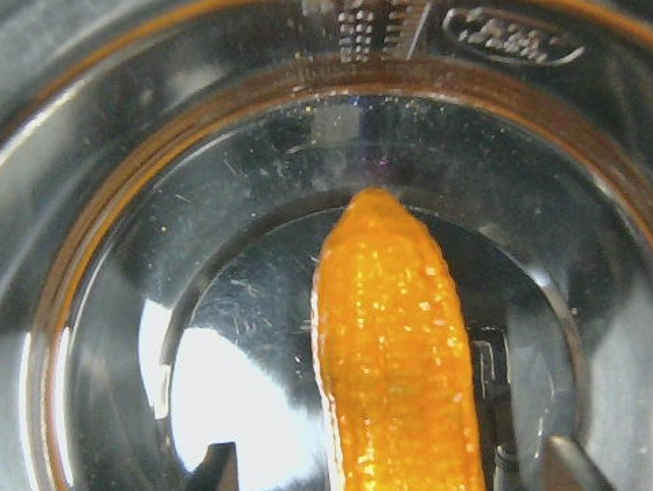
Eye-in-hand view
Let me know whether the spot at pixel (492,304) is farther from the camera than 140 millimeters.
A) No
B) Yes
B
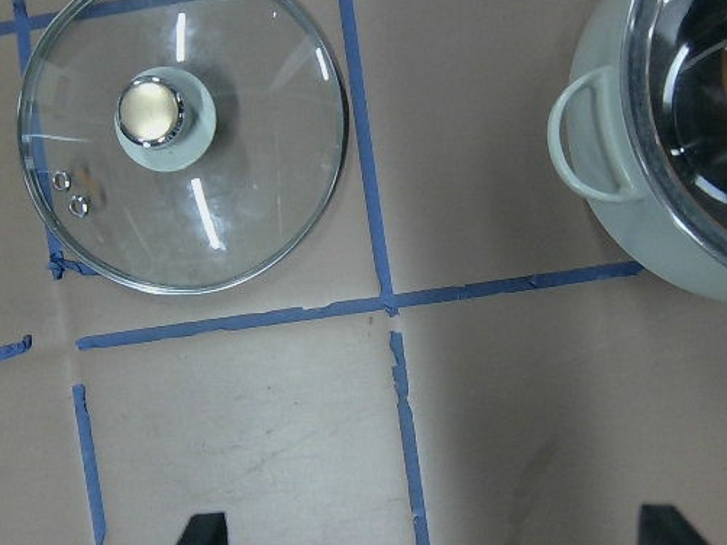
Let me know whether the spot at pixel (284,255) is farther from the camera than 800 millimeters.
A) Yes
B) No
B
